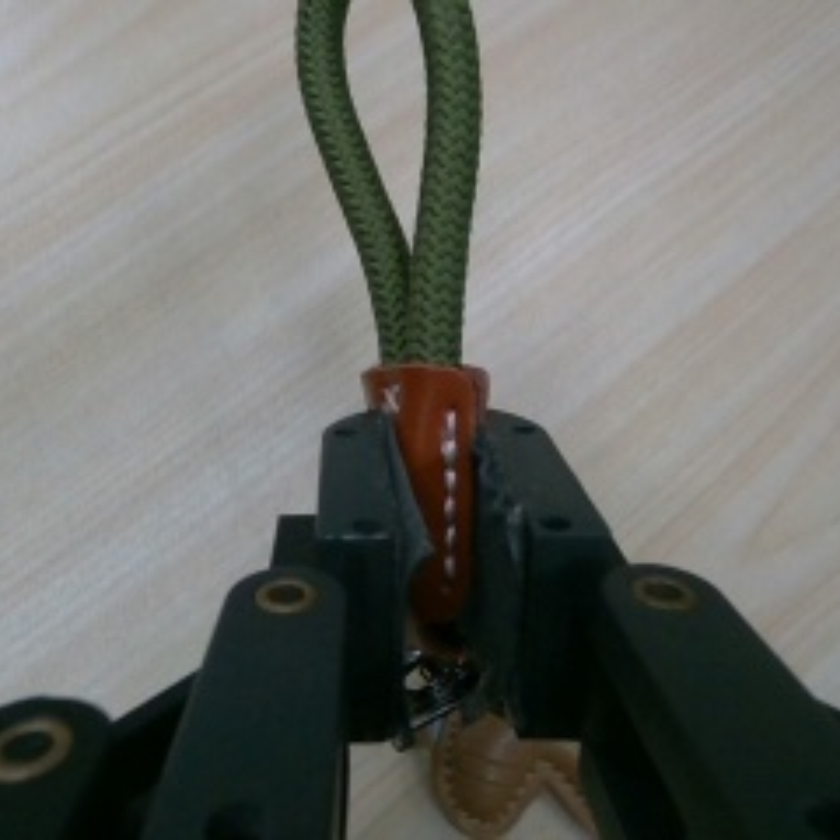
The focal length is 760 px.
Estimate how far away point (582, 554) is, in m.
0.076
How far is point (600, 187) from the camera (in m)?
0.171
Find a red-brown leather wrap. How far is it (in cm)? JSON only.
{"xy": [425, 400], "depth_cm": 9.7}
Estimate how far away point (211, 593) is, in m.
0.144
